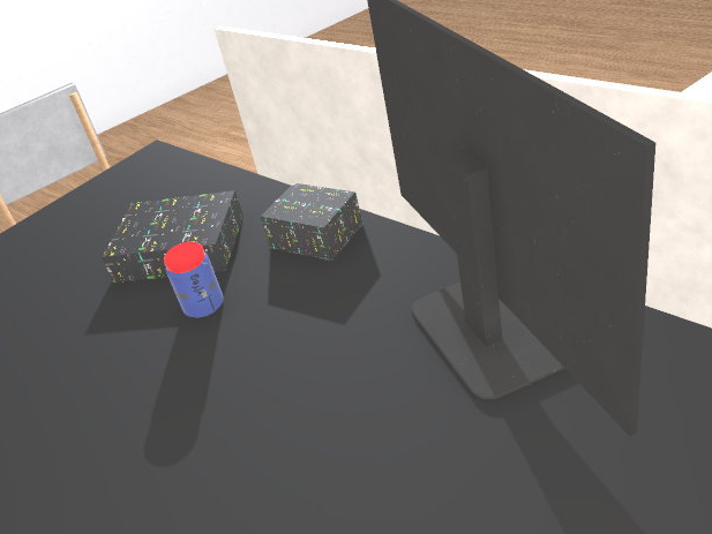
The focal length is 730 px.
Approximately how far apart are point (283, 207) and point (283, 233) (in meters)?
0.05

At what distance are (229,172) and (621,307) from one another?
1007mm

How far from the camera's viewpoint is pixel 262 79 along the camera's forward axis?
1.73 m

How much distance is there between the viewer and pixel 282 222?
1.21 m

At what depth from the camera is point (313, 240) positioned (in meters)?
1.20

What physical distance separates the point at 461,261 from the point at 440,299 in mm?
136

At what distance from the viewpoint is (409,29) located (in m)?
0.88

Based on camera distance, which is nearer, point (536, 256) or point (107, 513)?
point (536, 256)

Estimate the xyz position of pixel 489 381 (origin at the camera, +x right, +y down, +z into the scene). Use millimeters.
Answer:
(169, 144, 935)

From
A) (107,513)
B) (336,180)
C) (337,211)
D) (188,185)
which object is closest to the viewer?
(107,513)

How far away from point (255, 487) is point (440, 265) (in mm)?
453

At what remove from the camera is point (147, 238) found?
1.26 metres

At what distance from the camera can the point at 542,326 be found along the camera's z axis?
0.85 m

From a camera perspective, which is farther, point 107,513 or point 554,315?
point 107,513

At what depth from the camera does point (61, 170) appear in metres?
2.51

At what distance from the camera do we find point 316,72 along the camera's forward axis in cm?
158.1

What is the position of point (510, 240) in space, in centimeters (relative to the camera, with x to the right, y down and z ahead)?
(17.7, -3.1, 84.2)
